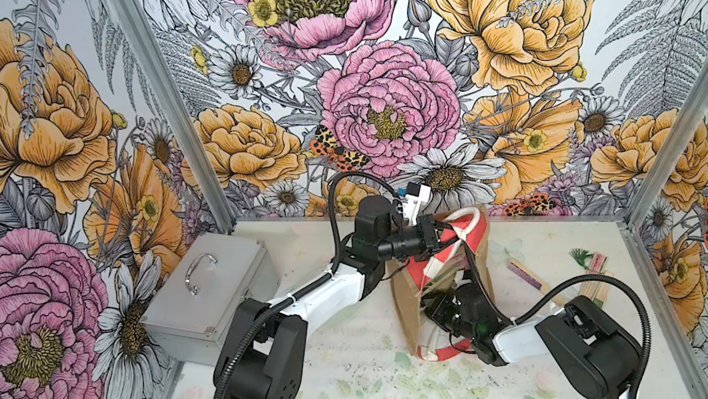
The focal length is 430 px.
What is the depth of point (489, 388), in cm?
91.7
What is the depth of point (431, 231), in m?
0.77
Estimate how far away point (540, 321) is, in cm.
62.3
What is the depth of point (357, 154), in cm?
110.9
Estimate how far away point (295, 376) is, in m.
0.55
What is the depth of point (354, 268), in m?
0.70
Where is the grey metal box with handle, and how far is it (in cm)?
(225, 268), 92.5 cm
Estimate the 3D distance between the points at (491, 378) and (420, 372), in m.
0.16
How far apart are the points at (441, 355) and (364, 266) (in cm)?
34.4
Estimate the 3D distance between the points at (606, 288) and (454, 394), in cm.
47.9
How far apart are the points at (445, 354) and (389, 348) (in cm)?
13.0
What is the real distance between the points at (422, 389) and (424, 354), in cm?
7.5
